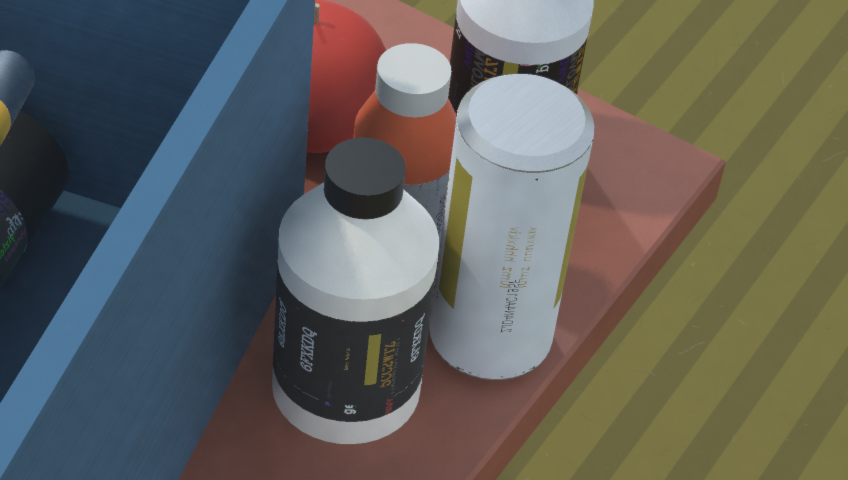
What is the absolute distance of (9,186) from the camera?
0.852 m

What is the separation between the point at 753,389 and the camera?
1.661 m

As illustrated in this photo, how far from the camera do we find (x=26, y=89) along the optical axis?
0.798 m

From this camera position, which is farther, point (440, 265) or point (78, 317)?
point (440, 265)

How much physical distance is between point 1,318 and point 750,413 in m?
0.895

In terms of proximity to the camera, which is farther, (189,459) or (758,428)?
(758,428)

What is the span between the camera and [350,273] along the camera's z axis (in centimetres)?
77.6

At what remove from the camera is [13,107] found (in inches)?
30.69

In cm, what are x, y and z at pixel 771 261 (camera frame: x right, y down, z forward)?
(29.5, 1.8, 175.7)

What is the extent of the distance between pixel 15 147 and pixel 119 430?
0.606 ft

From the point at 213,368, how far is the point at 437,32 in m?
0.262

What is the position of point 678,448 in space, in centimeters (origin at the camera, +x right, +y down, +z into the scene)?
(19.9, 16.3, 161.4)

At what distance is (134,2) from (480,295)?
0.595 feet

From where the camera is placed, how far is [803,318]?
1.716 meters

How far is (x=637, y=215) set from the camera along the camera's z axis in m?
0.946

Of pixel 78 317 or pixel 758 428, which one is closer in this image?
pixel 78 317

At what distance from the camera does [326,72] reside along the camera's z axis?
0.909 m
